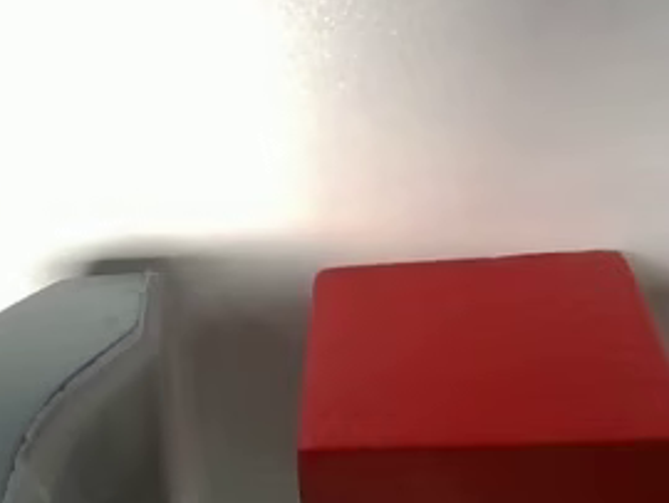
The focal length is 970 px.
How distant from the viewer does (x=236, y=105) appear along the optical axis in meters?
0.126

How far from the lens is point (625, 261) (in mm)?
131

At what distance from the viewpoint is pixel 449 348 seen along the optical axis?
0.380 ft

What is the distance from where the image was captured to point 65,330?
0.335ft

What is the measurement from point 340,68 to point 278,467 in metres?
0.064

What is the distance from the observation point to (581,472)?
101mm

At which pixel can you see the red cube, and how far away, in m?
(494, 447), 0.100 m

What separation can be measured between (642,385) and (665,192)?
1.32 inches

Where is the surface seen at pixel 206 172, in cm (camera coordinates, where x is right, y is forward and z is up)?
(-1.7, 13.1, 1.0)

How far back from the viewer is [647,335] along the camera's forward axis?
0.115 metres

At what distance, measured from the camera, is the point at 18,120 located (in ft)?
0.418

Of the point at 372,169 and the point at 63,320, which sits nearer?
the point at 63,320

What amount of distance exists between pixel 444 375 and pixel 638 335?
0.022 metres

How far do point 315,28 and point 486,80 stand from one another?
2.2 cm

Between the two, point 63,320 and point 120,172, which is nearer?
point 63,320

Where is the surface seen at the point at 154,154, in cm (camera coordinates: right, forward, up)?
(-2.4, 13.0, 1.3)

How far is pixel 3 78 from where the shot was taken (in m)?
0.125
